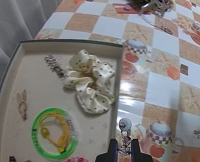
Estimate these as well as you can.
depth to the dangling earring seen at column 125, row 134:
5 in
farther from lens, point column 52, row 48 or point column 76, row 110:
Point column 52, row 48
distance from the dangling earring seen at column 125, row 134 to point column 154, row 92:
5 in
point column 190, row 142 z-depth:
8 in
